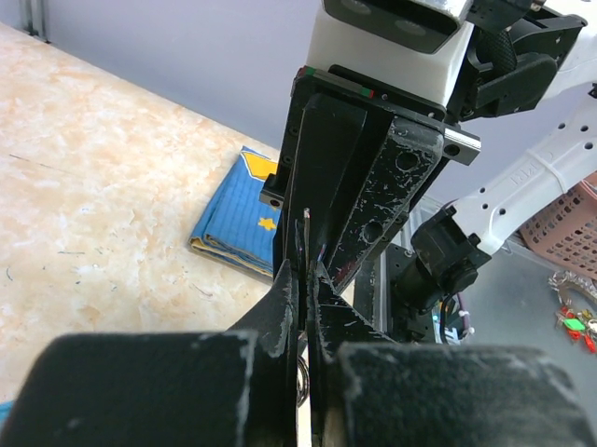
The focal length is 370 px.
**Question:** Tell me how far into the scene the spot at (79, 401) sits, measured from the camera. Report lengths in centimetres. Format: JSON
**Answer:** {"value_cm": 3.0}

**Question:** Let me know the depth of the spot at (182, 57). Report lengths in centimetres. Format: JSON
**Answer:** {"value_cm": 67.4}

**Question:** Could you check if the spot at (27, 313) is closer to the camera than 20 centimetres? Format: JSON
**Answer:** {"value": false}

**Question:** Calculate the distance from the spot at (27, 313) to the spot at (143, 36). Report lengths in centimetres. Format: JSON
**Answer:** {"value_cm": 54.4}

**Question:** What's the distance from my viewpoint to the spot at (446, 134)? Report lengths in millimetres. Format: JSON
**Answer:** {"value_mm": 140}

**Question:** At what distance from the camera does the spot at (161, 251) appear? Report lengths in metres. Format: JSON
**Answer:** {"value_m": 0.428}

